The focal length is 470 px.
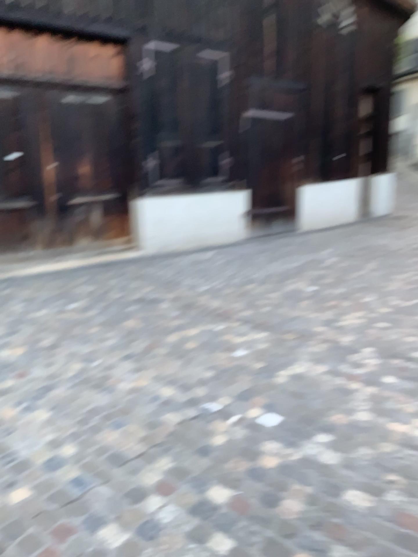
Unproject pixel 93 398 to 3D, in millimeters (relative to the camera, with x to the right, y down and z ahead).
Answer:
(-651, 716, 2666)

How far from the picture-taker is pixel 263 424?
2.35 meters

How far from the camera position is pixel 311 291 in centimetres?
472

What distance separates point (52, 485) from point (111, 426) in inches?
17.9

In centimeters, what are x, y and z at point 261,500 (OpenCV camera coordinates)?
(21, 90, 184)

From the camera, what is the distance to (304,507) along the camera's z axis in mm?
1804

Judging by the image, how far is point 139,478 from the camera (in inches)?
78.5

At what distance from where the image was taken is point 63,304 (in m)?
4.47

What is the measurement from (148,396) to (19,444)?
712mm

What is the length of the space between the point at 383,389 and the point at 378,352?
547 millimetres

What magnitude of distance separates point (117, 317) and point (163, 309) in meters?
0.44

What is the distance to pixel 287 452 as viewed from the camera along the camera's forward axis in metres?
2.13

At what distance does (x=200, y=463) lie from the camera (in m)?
2.08

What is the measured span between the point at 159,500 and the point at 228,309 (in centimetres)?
245

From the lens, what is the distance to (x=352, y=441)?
2189mm

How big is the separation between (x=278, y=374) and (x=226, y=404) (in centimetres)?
48

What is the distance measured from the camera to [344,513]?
1.76 m

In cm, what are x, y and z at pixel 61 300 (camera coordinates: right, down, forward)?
(-145, 28, 462)
